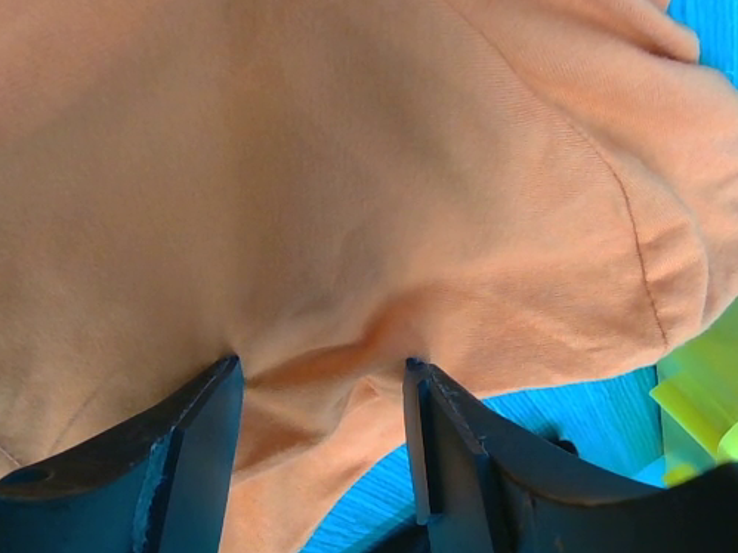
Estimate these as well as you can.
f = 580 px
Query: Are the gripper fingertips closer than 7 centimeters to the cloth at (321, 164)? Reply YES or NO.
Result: YES.
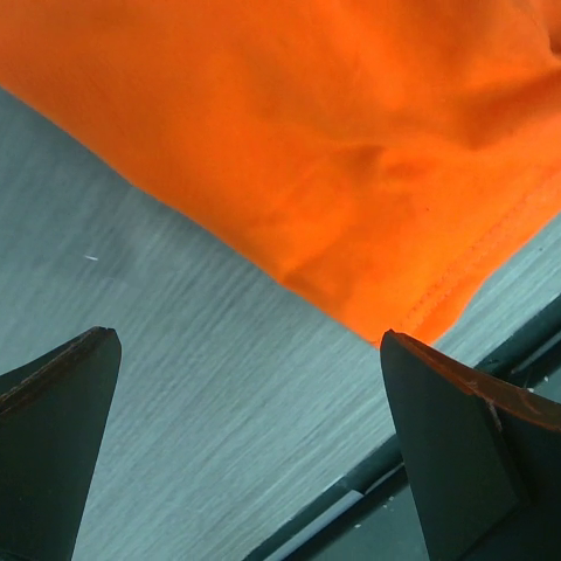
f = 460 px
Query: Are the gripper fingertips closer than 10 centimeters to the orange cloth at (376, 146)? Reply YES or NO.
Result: YES.
